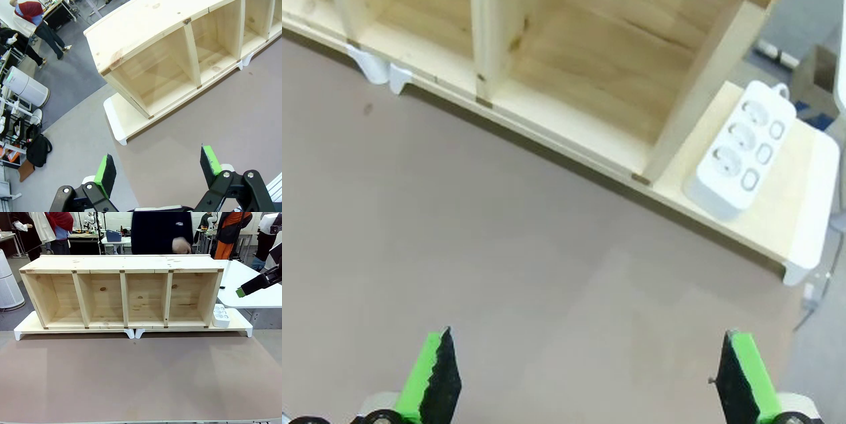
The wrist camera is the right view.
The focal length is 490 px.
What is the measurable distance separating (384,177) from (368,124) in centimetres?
8.0

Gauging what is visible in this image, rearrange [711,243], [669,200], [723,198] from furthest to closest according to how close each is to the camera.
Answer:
[711,243], [669,200], [723,198]

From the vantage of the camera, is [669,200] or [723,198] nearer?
[723,198]

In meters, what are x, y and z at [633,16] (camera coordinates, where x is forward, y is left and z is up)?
(0.554, -0.084, 0.237)

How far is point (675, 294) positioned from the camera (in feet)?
1.751

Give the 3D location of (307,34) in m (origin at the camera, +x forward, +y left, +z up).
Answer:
(0.546, 0.336, 0.232)

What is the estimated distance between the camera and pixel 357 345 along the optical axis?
0.470 meters

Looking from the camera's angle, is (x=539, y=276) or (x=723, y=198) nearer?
(x=723, y=198)

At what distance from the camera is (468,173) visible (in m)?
0.556

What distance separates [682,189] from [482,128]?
250mm

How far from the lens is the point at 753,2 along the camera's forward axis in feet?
0.867

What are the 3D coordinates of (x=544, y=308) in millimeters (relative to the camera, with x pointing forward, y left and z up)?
(512, 22, -102)

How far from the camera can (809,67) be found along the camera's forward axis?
164.9 cm

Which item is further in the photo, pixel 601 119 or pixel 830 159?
pixel 830 159

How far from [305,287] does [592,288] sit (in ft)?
1.054

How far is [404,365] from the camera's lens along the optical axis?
47.1 centimetres

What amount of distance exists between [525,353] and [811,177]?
0.404 m

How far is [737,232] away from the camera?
0.514 m

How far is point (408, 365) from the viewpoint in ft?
1.545

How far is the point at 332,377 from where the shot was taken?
45.4 cm

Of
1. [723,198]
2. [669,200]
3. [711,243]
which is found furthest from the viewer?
[711,243]

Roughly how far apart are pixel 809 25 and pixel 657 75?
1.942 meters

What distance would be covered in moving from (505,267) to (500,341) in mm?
81
